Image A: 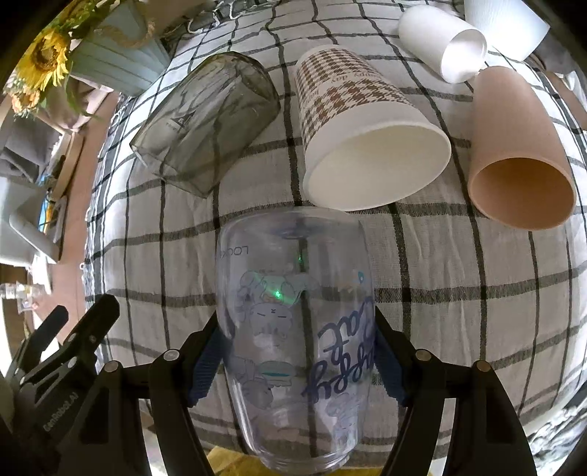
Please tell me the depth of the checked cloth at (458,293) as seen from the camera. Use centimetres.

11.0 cm

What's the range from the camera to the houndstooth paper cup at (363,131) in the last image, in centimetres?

6.8 cm

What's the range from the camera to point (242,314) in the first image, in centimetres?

8.2 cm

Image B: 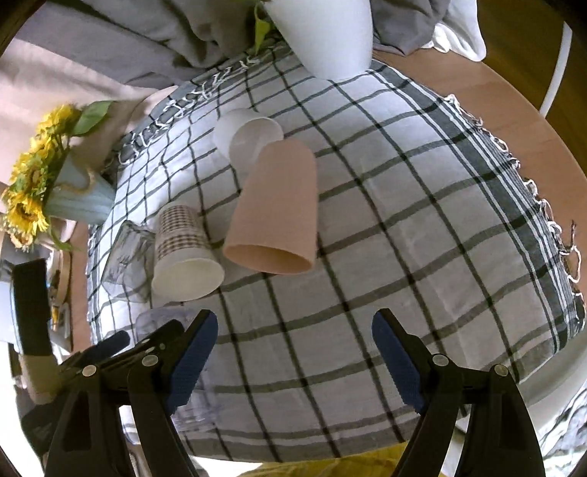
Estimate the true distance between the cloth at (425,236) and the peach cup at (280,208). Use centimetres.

12.7 cm

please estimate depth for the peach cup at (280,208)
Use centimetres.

16.7 cm

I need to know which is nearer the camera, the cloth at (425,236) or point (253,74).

The cloth at (425,236)

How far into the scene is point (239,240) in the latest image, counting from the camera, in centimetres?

16.2 cm

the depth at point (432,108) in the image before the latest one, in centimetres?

12.5 cm

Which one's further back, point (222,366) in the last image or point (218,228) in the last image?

Point (218,228) in the last image

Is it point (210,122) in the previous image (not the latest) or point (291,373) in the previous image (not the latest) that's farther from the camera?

Point (210,122) in the previous image (not the latest)

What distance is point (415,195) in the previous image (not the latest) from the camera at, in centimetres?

12.4 cm

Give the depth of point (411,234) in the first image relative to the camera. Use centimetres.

12.2 cm

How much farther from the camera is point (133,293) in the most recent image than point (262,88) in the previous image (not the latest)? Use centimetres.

17.0 cm

